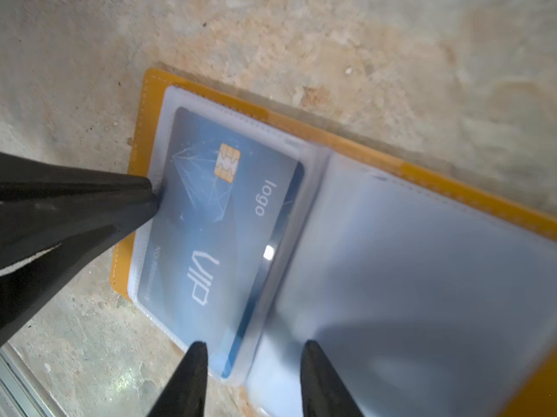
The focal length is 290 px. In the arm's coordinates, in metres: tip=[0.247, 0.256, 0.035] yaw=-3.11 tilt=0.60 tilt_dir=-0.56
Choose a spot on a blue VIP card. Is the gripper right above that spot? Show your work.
Blue VIP card: at (230, 182)
Where the gripper would land: (263, 336)
Offset right in the image: about -0.010 m
Offset up in the image: about 0.052 m
Image right, in the arm's axes = (cos(yaw), sin(yaw)) = (cos(-3.11), sin(-3.11)) = (-1.000, -0.032)
Image up, in the arm's axes = (-sin(yaw), cos(yaw)) = (0.032, -1.000)
Move = offset right * image right + offset up * image up = -0.010 * (-1.000, -0.032) + 0.052 * (0.032, -1.000) = (0.012, -0.052) m
Target = tip + move = (0.247, 0.256) + (0.012, -0.052) = (0.259, 0.204) m
Length of the move = sqrt(0.012^2 + (-0.052)^2) = 0.053 m
Lined up (within 0.02 m)? 0.053 >= 0.02, so no
